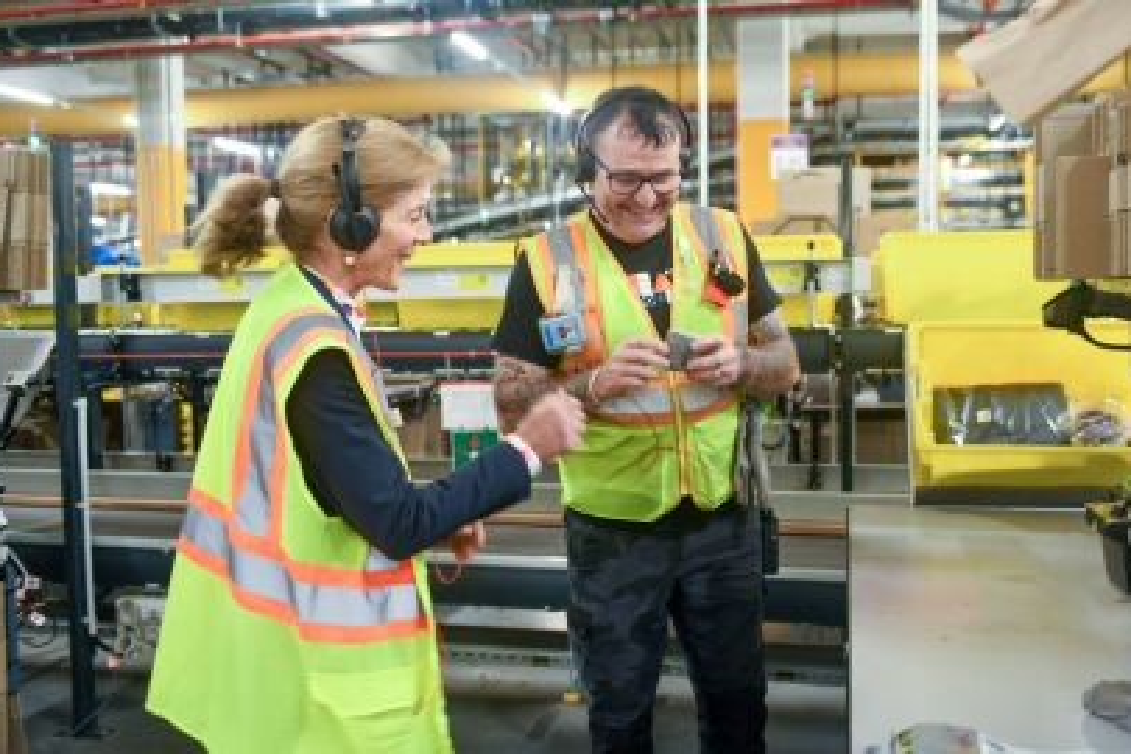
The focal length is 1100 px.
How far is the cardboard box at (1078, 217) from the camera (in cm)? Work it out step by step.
Edge pixels: (1082, 155), (1082, 278)
True span ≈ 23.7 cm
Span in the image = 278 - 155 = 123 px
Distance = focal length · true span / span in the image = 1100 · 23.7 / 123 = 212.0 cm
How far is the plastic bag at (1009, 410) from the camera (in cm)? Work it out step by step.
Edge pixels: (932, 415), (1069, 415)
True span ≈ 33.1 cm
Span in the image = 1069 - 932 = 137 px
Distance = focal length · true span / span in the image = 1100 · 33.1 / 137 = 265.8 cm
